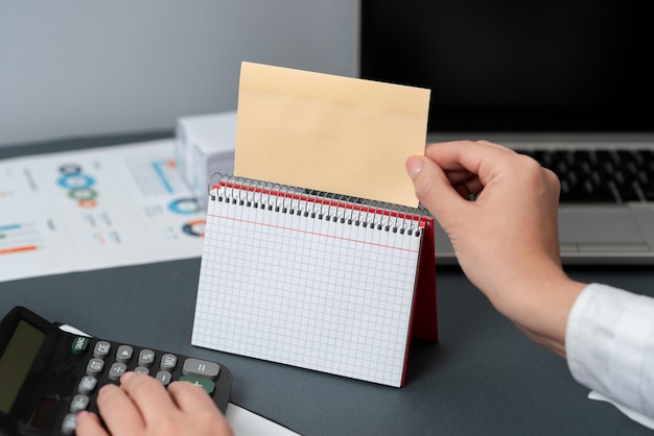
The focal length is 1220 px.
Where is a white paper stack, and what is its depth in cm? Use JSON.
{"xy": [205, 148], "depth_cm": 97.6}
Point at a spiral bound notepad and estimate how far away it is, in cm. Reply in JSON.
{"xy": [314, 281], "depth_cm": 78.7}
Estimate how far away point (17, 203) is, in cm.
98.4
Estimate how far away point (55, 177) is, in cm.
103.5
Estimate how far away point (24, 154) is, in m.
1.076
